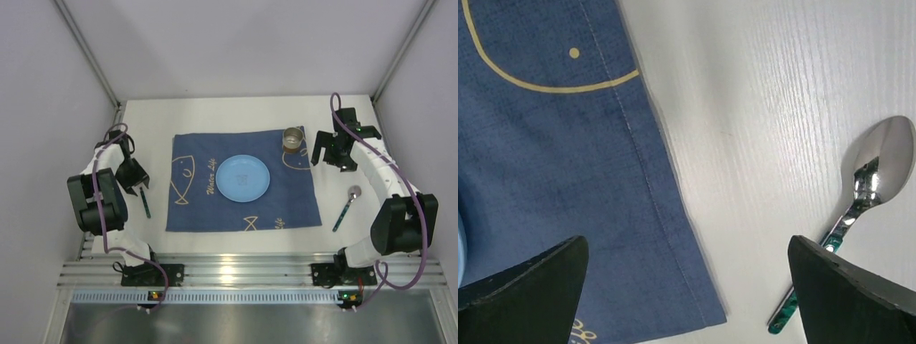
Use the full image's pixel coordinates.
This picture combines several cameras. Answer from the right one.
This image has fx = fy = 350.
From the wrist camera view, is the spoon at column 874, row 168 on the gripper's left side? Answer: no
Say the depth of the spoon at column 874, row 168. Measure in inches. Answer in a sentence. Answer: The range from the camera to the spoon at column 874, row 168 is 9.8 inches.
